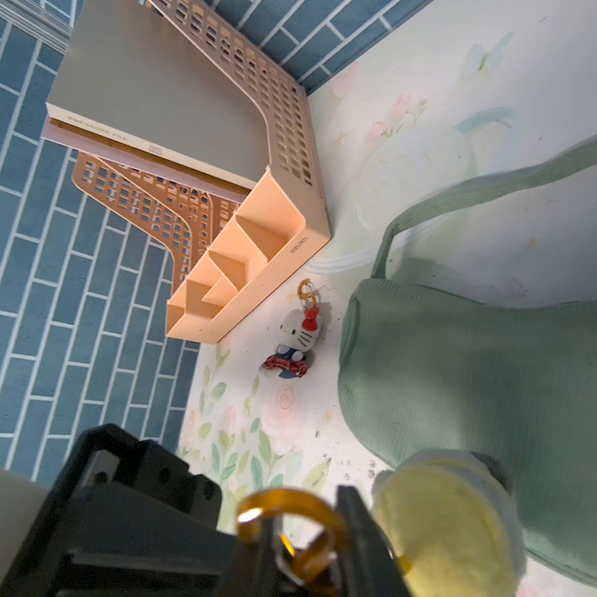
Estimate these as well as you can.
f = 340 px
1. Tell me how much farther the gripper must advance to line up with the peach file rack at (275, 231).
407 mm
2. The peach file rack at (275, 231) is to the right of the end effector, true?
no
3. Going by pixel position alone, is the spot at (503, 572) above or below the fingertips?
below
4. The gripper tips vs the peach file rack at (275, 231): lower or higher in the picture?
lower
